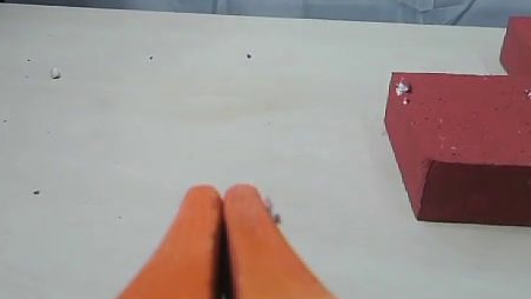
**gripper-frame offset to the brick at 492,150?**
Right: 17.9 centimeters, down: 10.6 centimeters, forward: 23.9 centimeters.

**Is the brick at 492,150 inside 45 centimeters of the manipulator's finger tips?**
Yep.

